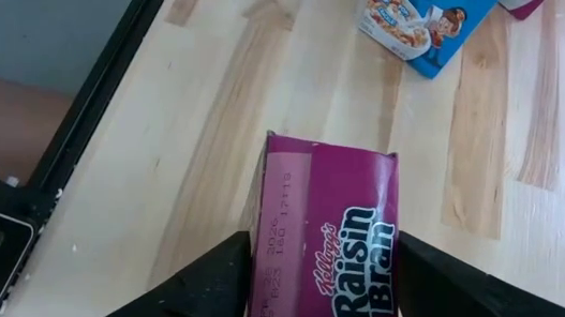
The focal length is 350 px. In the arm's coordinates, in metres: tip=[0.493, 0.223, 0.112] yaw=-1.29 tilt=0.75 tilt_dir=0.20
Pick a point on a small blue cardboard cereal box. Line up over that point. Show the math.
Small blue cardboard cereal box: at (421, 28)
Where the gripper would land: (328, 250)
Error right in the image ≈ 0.081 m
Error up in the image ≈ 0.168 m
Image right, in the arm's axes = (cos(yaw), sin(yaw)) = (cos(-1.29), sin(-1.29)) = (0.277, -0.961)
Image up, in the arm's axes = (-sin(yaw), cos(yaw)) = (0.961, 0.277)
Move = error right · image right + error up · image up = 0.081 · (0.277, -0.961) + 0.168 · (0.961, 0.277) = (0.184, -0.031) m
Target = tip + move = (0.493, 0.223) + (0.184, -0.031) = (0.677, 0.192) m
Length of the move = √(0.184² + (-0.031)²) = 0.187 m
Lined up already (within 0.02 m)? 0.187 ≥ 0.02, so no
